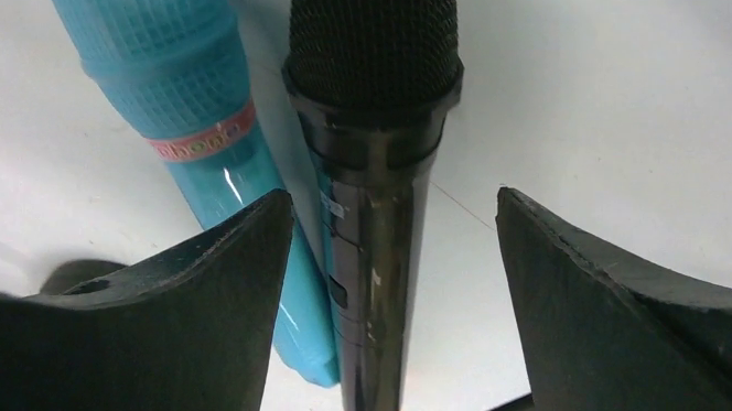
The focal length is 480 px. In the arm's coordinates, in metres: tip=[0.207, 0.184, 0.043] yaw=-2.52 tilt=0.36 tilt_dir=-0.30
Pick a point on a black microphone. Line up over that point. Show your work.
Black microphone: pixel (374, 68)
Where the gripper would land: (394, 202)
Error right in the picture ≈ -0.001 m
Error up in the picture ≈ 0.052 m
Picture right, in the arm's axes = (cos(yaw), sin(yaw)) = (cos(-2.52), sin(-2.52)) = (-0.813, -0.582)
Picture up, in the arm's axes = (-sin(yaw), cos(yaw)) = (0.582, -0.813)
Move = error right × picture right + error up × picture up = -0.001 × (-0.813, -0.582) + 0.052 × (0.582, -0.813) = (0.031, -0.042) m
New position = tip + move = (0.207, 0.184) + (0.031, -0.042) = (0.238, 0.142) m
Distance to move = √(0.031² + (-0.042)²) = 0.052 m
Already lined up (within 0.02 m)? 0.052 ≥ 0.02, so no
